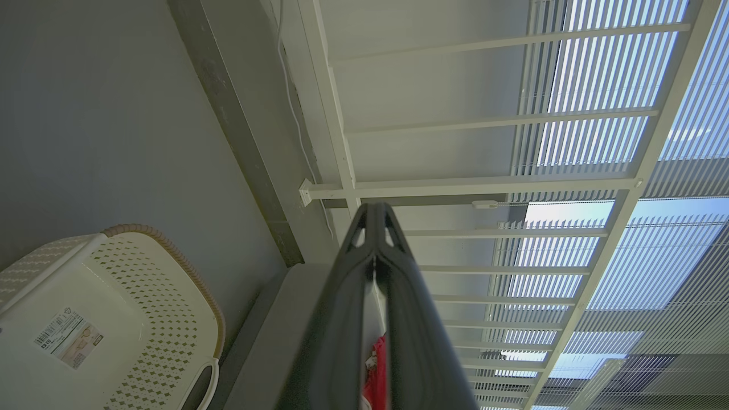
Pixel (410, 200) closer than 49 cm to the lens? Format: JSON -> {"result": false}
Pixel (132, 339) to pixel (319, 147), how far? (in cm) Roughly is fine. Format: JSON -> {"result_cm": 80}
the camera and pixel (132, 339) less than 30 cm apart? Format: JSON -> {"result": false}
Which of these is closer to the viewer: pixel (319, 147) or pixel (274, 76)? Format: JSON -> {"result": "pixel (274, 76)"}
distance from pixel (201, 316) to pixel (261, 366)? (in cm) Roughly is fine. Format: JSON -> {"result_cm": 18}
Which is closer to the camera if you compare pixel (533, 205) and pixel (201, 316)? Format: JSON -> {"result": "pixel (201, 316)"}
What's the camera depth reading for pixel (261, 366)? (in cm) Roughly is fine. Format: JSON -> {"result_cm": 55}
